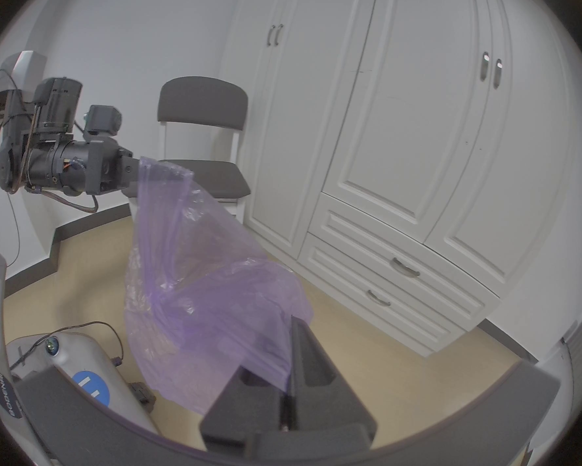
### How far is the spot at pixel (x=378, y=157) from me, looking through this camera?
474 mm

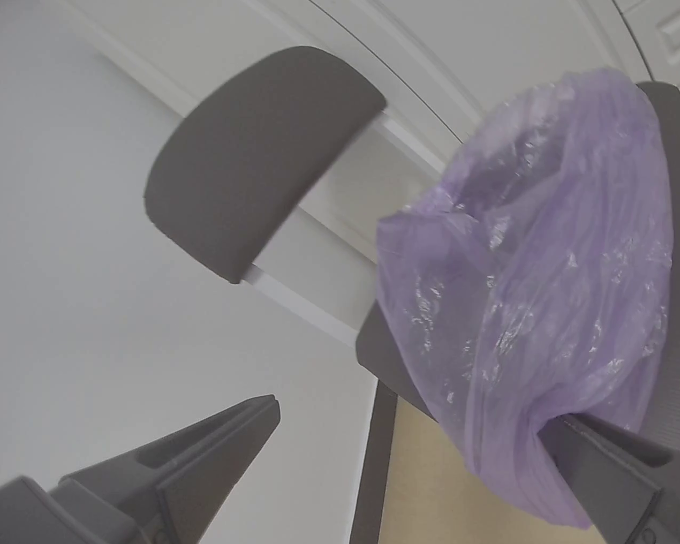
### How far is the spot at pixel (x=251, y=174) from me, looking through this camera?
349 mm

